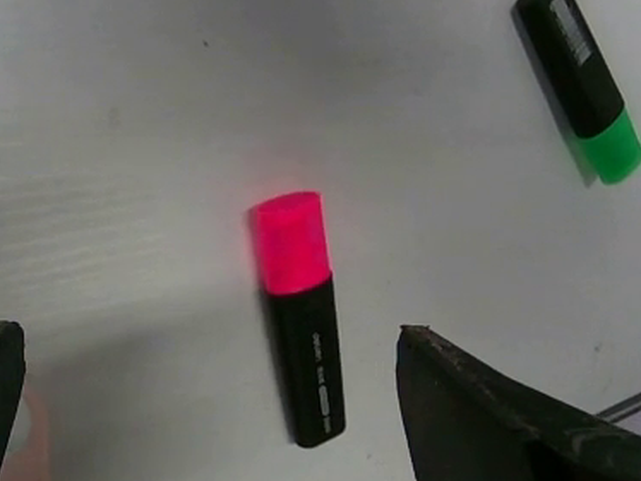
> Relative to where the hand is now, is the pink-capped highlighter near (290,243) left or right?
From what I can see, right.
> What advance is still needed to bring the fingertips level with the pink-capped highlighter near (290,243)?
Still 7.7 centimetres.
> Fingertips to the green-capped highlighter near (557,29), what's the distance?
22.4 centimetres from the fingertips.
